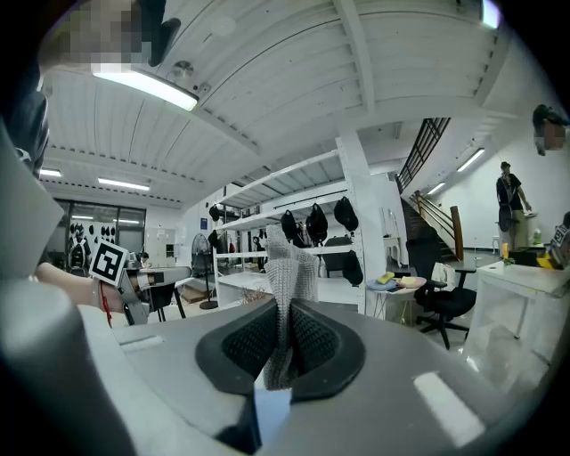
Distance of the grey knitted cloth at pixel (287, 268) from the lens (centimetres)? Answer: Estimated at 10.7 cm.
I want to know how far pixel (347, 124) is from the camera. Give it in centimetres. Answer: Depth: 148.4 cm.
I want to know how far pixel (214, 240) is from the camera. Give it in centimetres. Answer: Roughly 193.9 cm.
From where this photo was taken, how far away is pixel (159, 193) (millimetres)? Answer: That's 3193 mm.
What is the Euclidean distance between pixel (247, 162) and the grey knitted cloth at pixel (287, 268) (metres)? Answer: Just about 2.937 m.
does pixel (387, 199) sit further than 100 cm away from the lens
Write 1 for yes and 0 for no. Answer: 1
